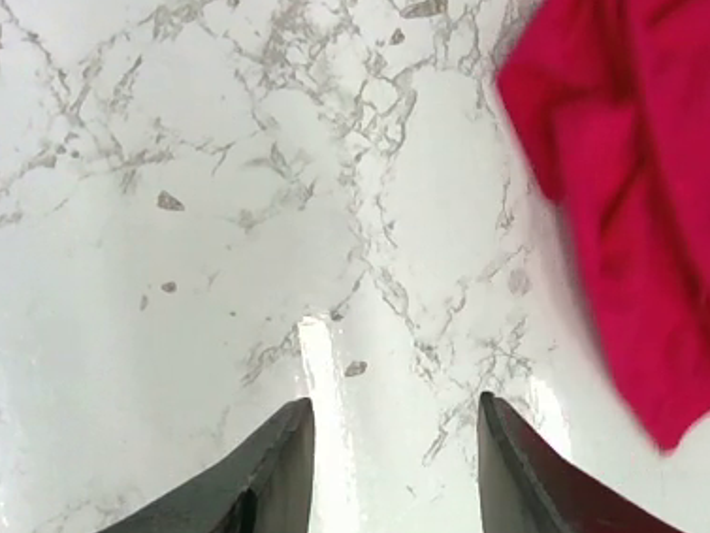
Need depth of the point at (183, 323) from the camera.
About 299 mm.
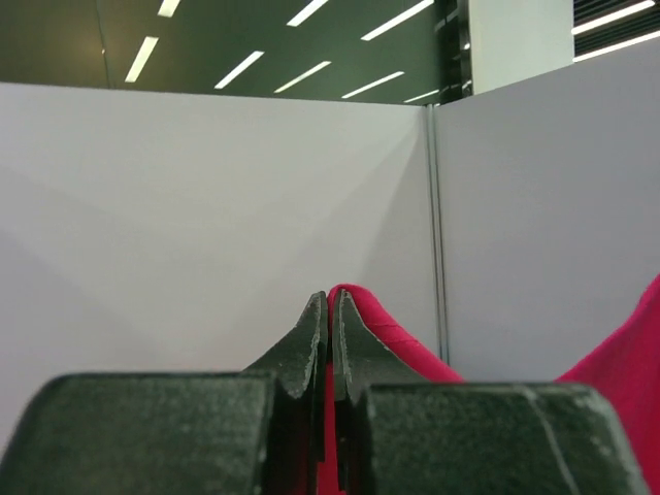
Need depth of the point at (60, 456) from the camera.
About 30 mm.
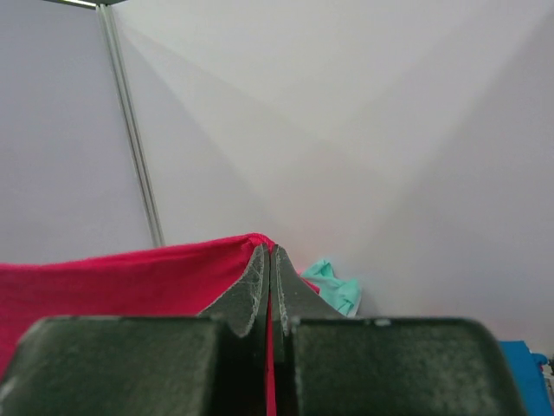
Need depth of the point at (195, 394) from the camera.
About 30 mm.
